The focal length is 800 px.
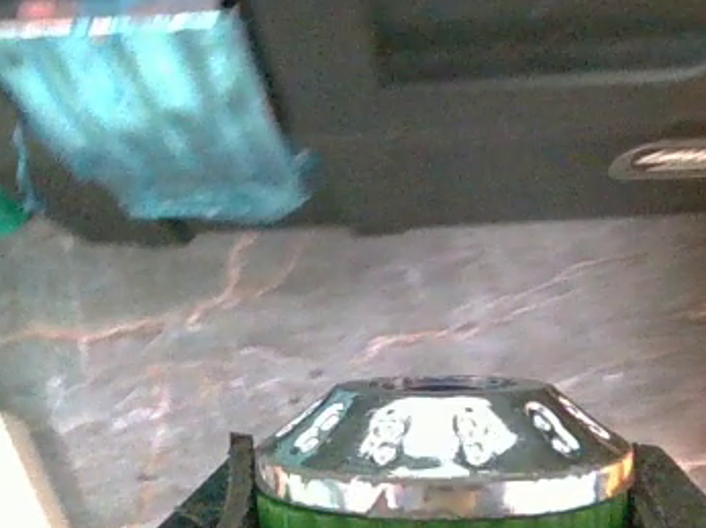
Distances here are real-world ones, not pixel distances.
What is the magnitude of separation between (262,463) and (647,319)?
193 mm

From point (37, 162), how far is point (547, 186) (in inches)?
5.32

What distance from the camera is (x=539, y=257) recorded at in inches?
10.05

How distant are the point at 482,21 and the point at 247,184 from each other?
0.228 ft

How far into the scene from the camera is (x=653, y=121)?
0.540ft

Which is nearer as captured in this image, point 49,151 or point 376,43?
point 376,43

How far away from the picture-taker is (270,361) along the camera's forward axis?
25.7cm

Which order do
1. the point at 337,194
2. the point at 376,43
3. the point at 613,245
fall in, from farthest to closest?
the point at 613,245 > the point at 337,194 > the point at 376,43

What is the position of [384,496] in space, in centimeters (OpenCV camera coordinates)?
(0.3, 2.0, 6.9)

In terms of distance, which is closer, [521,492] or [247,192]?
[521,492]

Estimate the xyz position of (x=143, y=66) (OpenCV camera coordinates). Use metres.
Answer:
(-0.038, -0.037, 0.152)

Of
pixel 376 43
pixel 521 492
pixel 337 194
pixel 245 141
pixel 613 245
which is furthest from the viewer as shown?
pixel 613 245

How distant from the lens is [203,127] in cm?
17.1

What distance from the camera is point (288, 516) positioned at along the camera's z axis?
7.5 cm

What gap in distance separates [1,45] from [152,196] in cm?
5.6

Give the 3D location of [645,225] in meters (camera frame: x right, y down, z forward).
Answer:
(0.097, -0.013, 0.254)

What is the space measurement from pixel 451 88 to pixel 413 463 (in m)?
0.104

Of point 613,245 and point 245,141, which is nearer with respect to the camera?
point 245,141

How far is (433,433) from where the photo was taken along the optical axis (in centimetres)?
7.6

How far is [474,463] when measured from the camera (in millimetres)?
71

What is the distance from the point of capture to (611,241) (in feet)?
0.832

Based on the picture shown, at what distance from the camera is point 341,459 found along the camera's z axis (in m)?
0.074

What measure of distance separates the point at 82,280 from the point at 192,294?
0.125 feet
